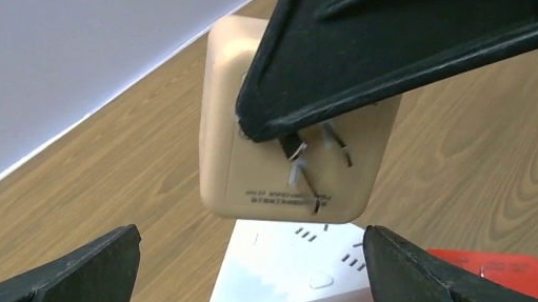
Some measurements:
**Is the white triangular socket block at (292,277) on the gripper's right or left side?**
Right.

**how far is the orange socket block at (516,272) away from the gripper tips
Roughly is fine.**
Approx. 147 millimetres.

**Measured only along the gripper's pointing direction, how far away from the fingertips is the white triangular socket block at (292,277)? Roughly is fine.**
Approx. 42 millimetres.

